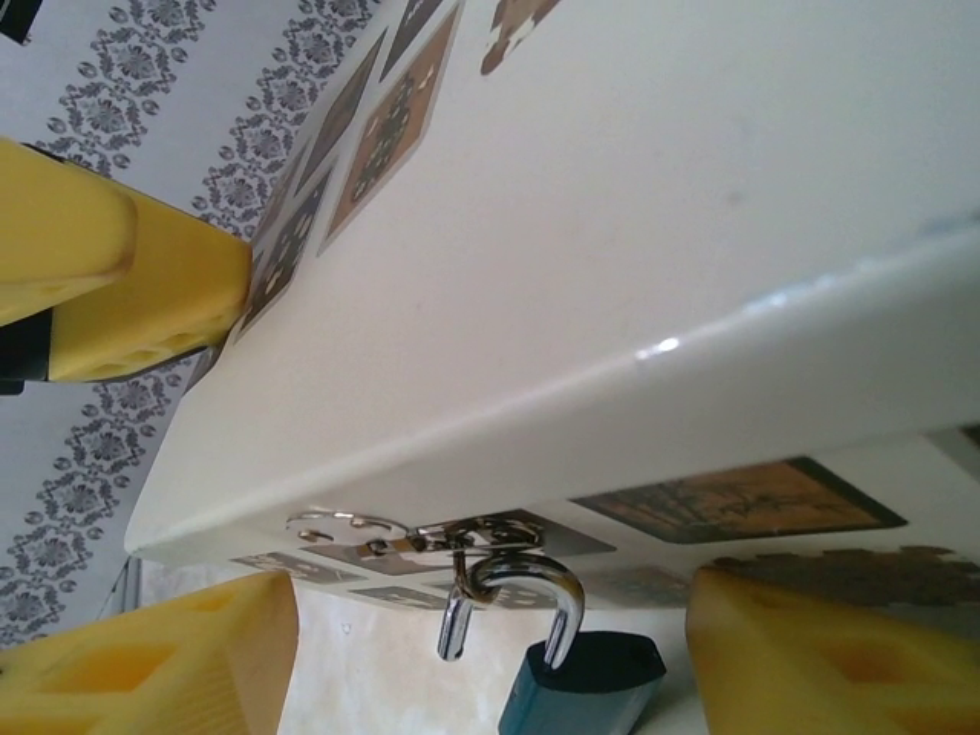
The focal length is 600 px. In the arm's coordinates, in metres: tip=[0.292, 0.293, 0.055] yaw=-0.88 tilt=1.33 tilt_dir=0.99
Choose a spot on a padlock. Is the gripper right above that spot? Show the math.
Padlock: pixel (590, 682)
Where the gripper would land: (494, 601)
Offset right in the image: about -0.001 m
Offset up in the image: about -0.008 m
Image right, in the arm's axes = (cos(yaw), sin(yaw)) = (cos(-0.88), sin(-0.88)) = (0.637, -0.771)
Image up, in the arm's axes = (-sin(yaw), cos(yaw)) = (0.771, 0.637)
Move = offset right * image right + offset up * image up = -0.001 * (0.637, -0.771) + (-0.008) * (0.771, 0.637) = (-0.007, -0.004) m
New position = tip + move = (0.292, 0.293) + (-0.007, -0.004) = (0.285, 0.289) m
Length of the move = sqrt((-0.007)^2 + (-0.004)^2) = 0.008 m
Lined up (within 0.02 m)? 0.008 < 0.02, so yes
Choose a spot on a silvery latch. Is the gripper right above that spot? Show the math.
Silvery latch: pixel (406, 536)
Where the gripper would land: (494, 601)
Offset right in the image: about 0.005 m, after correcting for the viewing angle (in raw pixels, the point is left of the landing spot)
Offset up in the image: about 0.003 m
Image right, in the arm's axes = (cos(yaw), sin(yaw)) = (cos(-0.88), sin(-0.88)) = (0.637, -0.771)
Image up, in the arm's axes = (-sin(yaw), cos(yaw)) = (0.771, 0.637)
Move = offset right * image right + offset up * image up = 0.005 * (0.637, -0.771) + 0.003 * (0.771, 0.637) = (0.005, -0.002) m
New position = tip + move = (0.292, 0.293) + (0.005, -0.002) = (0.297, 0.291) m
Length of the move = sqrt(0.005^2 + (-0.002)^2) = 0.005 m
Lined up (within 0.02 m)? 0.005 < 0.02, so yes
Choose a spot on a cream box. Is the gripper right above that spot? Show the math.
Cream box: pixel (613, 230)
Where the gripper would land: (494, 601)
Offset right in the image: about 0.058 m
Offset up in the image: about -0.002 m
Image right, in the arm's axes = (cos(yaw), sin(yaw)) = (cos(-0.88), sin(-0.88)) = (0.637, -0.771)
Image up, in the arm's axes = (-sin(yaw), cos(yaw)) = (0.771, 0.637)
Move = offset right * image right + offset up * image up = 0.058 * (0.637, -0.771) + (-0.002) * (0.771, 0.637) = (0.035, -0.046) m
New position = tip + move = (0.292, 0.293) + (0.035, -0.046) = (0.327, 0.247) m
Length of the move = sqrt(0.035^2 + (-0.046)^2) = 0.058 m
Lined up (within 0.02 m)? 0.058 >= 0.02, so no
